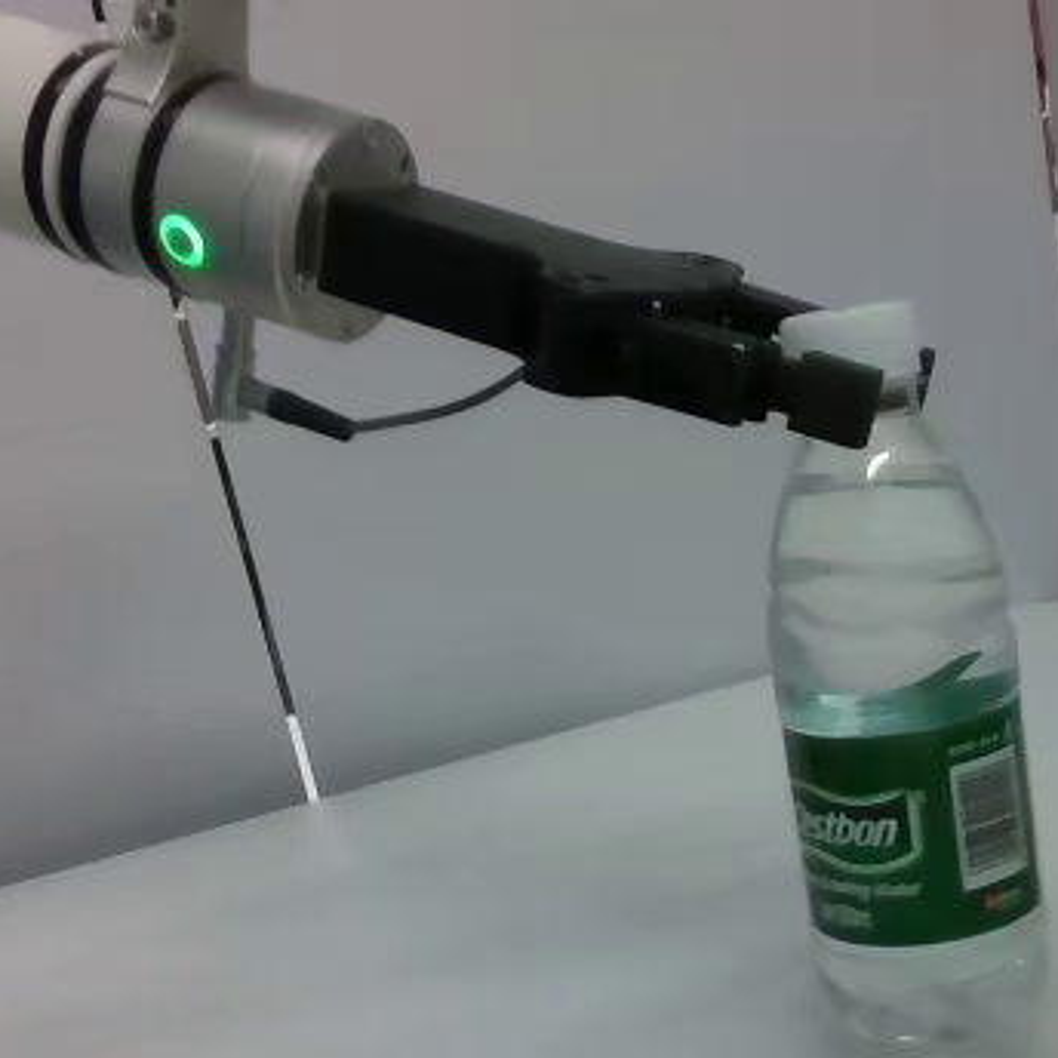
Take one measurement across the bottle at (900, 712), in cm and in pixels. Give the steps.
Physical size ≈ 18.5 cm
Opposite edges: (855, 310), (937, 1043)
Size in the image = √((937 − 855)² + (1043 − 310)²) = 738 px
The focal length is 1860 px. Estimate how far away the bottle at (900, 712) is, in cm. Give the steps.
Distance = focal length × physical size / size in the image = 1860 × 18.5 / 738 = 46.6 cm
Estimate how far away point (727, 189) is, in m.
0.838
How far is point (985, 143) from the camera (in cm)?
86.8
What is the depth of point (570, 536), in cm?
86.1
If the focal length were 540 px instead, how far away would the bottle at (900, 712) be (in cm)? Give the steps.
Distance = focal length × physical size / size in the image = 540 × 18.5 / 738 = 13.5 cm
